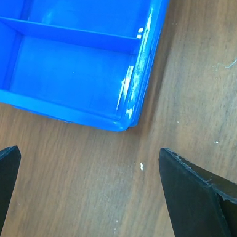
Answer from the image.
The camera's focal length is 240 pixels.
**Question:** Distance between the counter located at x=220, y=56 and the surface at x=202, y=163 please
I need it in centimetres.
**Answer:** 12.3

**Question:** Which has the lower depth value, the surface at x=216, y=209 or the surface at x=196, y=62?
**Answer:** surface at x=216, y=209

**Question:** Estimate depth: the surface at x=59, y=24. I need it in centimetres.
**Answer:** 31.3

**Question:** What's the distance to the counter located at x=220, y=56 from the camera position in centimetres?
**Answer:** 27.9

**Question:** The surface at x=77, y=213: more than 10 centimetres from the lens or not? Write 1 for yes and 0 for no.
**Answer:** 1

**Question:** How far back from the lens is the surface at x=106, y=2 in centimetres?
**Answer:** 30.2

